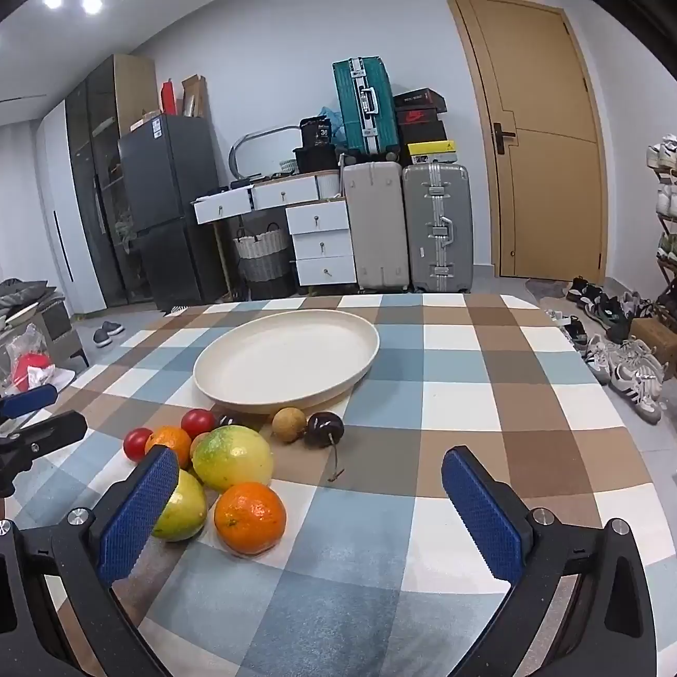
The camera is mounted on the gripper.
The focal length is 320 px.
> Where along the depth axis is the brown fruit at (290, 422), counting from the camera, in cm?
23.5 centimeters
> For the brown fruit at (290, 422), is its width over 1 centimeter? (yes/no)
yes
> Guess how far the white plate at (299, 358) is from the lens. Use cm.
35.5 centimeters
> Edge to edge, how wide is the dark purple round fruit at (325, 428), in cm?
2.7 centimeters
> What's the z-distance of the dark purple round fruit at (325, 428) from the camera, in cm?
22.6 centimeters
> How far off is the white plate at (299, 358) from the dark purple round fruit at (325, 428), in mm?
140 millimeters
